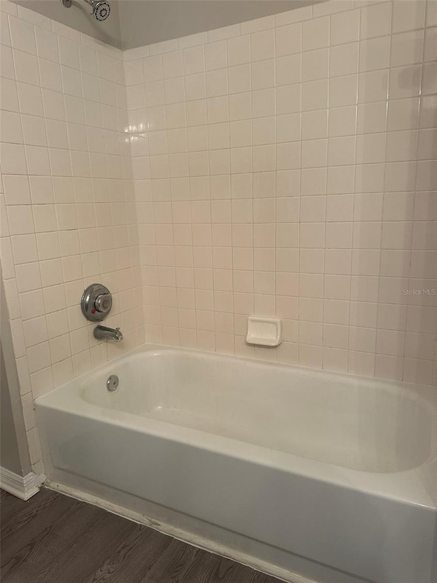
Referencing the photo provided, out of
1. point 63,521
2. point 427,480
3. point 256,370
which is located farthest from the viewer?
point 256,370

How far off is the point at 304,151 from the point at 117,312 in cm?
129

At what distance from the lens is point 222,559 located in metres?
1.44

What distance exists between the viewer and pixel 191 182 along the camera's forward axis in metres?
2.09

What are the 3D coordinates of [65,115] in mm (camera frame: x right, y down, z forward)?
(-711, -813, 1814)

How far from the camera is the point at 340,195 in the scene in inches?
69.3

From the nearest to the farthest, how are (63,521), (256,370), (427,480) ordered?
(427,480) → (63,521) → (256,370)

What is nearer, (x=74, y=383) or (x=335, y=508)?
(x=335, y=508)

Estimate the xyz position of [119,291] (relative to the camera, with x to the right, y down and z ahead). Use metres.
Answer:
(-0.56, 0.00, 2.20)

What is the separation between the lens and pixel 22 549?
1.52 m

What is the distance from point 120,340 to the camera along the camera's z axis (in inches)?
85.5

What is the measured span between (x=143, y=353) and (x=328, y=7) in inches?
74.3

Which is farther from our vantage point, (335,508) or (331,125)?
(331,125)

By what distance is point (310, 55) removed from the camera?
170cm

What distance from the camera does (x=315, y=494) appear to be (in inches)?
48.5

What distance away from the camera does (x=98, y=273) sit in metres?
2.06

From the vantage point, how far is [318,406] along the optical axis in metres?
1.92

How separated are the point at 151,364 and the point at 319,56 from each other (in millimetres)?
1749

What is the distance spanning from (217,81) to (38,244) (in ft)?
3.79

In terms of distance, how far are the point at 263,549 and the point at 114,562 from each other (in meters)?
0.55

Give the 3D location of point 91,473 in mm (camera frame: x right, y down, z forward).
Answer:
(-558, 796, 1716)

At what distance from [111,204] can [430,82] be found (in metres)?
1.56

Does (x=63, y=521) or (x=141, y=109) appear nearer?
(x=63, y=521)
